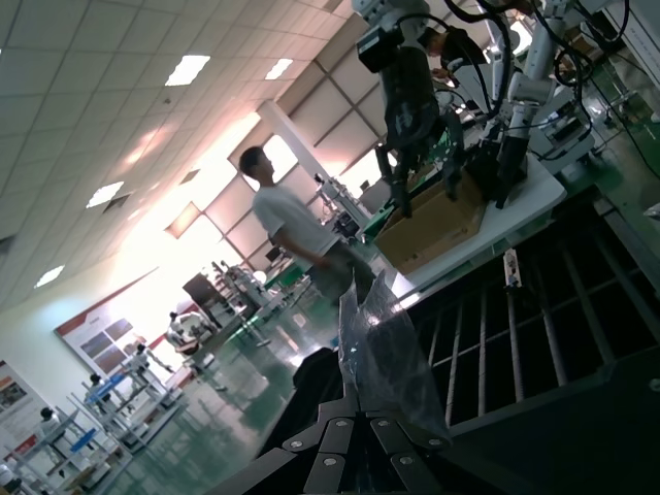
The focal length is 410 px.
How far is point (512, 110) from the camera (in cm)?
128.6
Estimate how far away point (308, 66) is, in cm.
764.1
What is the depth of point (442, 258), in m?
1.237
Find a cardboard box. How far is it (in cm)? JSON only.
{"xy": [443, 222], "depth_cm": 122.1}
